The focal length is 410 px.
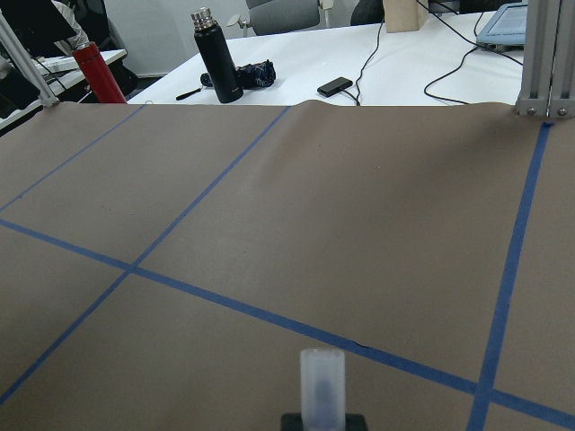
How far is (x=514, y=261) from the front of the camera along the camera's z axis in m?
0.37

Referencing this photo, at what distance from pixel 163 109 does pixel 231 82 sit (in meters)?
0.24

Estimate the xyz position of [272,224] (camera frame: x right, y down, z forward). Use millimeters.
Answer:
(-18, 13, 501)

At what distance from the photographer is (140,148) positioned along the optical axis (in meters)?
0.78

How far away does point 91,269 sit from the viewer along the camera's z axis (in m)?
0.53

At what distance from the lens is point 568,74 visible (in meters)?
0.47

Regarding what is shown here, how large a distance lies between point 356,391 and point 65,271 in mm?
417

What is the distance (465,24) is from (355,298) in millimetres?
980

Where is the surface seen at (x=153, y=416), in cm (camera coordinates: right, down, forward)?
(-11.4, 17.2, 35.0)

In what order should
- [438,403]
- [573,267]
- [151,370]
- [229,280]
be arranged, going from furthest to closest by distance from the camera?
[229,280], [151,370], [573,267], [438,403]

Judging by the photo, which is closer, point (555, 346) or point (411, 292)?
point (555, 346)

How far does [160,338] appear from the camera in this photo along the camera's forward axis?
1.357ft

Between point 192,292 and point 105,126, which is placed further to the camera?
point 105,126

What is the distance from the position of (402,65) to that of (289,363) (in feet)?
2.76

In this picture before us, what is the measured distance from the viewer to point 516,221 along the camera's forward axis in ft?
1.32

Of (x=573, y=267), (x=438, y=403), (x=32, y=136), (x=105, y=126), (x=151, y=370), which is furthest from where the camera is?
(x=32, y=136)

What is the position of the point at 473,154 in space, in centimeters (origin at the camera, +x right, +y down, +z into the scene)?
(22.3, -7.1, 49.5)

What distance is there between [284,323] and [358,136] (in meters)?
0.32

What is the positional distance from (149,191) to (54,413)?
0.34m

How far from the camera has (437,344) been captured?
1.084 ft

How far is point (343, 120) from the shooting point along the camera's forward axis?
0.65 m

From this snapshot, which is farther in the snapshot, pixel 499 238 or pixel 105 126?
pixel 105 126

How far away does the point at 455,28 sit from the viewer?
107.1 centimetres
